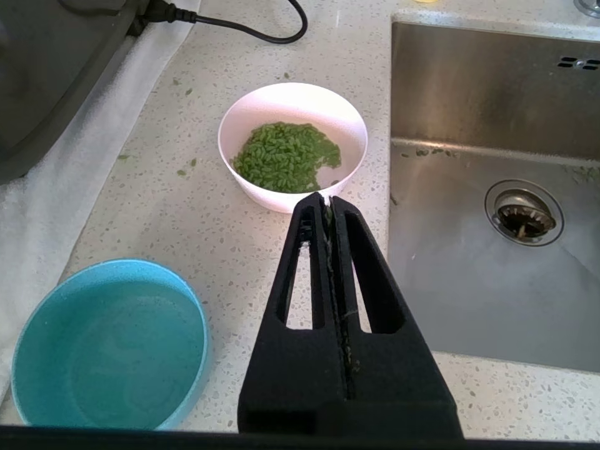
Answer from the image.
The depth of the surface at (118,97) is 36.9 cm.
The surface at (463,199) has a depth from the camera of 50.2 cm.
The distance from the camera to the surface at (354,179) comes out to 33.3 cm.
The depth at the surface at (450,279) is 44.8 cm.
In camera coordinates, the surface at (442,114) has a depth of 50.5 cm.
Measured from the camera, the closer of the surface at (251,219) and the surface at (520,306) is the surface at (251,219).
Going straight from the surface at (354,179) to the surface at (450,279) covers 19.3 cm.
